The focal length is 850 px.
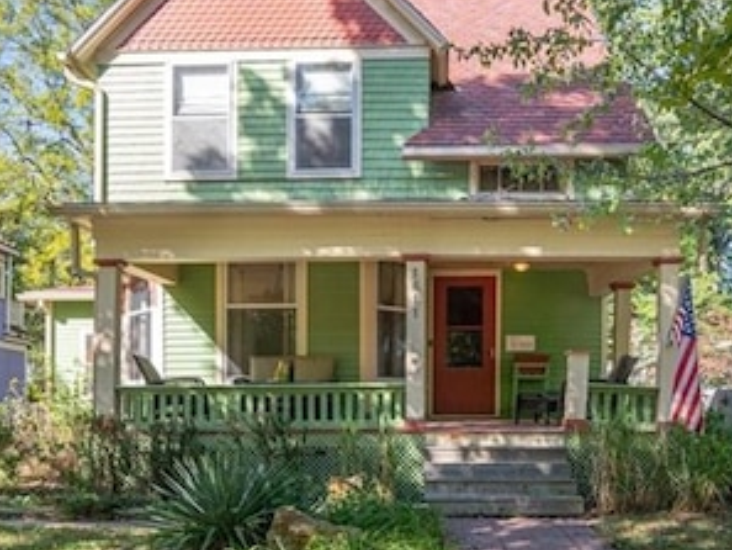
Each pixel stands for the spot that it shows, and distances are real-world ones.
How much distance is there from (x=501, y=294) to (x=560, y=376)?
5.18 feet

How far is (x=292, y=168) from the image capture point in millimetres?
12461

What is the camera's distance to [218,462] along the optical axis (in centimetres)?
755

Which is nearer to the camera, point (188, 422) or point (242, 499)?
point (242, 499)

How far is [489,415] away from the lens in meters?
13.2

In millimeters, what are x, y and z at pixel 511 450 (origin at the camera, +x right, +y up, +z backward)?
(1725, -2096, -10210)

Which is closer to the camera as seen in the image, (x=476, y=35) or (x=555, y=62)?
(x=555, y=62)

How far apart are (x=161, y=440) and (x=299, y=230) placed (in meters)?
3.12

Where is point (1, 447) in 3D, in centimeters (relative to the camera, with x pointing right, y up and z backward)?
(-493, -233, -1127)

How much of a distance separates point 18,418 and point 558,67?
8.82 meters

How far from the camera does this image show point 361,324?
12910mm

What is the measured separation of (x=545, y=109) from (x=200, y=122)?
5.14 m

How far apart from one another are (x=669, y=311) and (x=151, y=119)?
7707 millimetres

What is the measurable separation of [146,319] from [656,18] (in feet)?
30.8

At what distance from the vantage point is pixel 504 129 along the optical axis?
1261 centimetres

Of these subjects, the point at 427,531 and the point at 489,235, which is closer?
the point at 427,531

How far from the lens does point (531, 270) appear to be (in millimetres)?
13729

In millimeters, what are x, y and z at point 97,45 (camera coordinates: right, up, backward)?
(-4003, 3396, -12679)

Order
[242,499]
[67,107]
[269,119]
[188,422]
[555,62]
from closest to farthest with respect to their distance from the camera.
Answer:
[242,499] < [555,62] < [188,422] < [269,119] < [67,107]

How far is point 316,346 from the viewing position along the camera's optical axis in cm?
1306

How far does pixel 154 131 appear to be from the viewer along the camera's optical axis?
12634 millimetres

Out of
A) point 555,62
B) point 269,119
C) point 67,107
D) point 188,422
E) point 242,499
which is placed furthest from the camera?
point 67,107

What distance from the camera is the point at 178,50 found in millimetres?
12740
